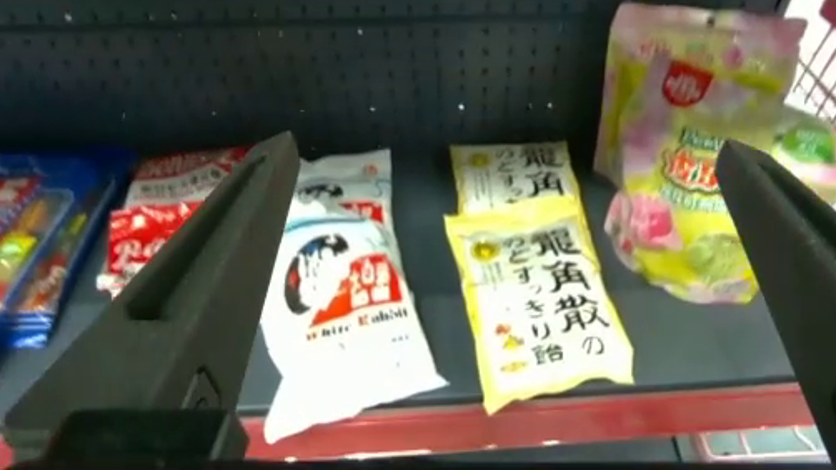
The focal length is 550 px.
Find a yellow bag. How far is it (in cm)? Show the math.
Pixel: (550, 337)
Edges: (468, 315), (603, 286)
Size in pixels = √((603 − 468)² + (315 − 286)²) = 138 px
Physical size ≈ 11.3 cm
Depth = focal length × physical size ÷ size in pixels = 550 × 11.3 ÷ 138 = 45.0 cm
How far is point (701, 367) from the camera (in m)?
0.427
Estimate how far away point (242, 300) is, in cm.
9.7
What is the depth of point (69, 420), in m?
0.063
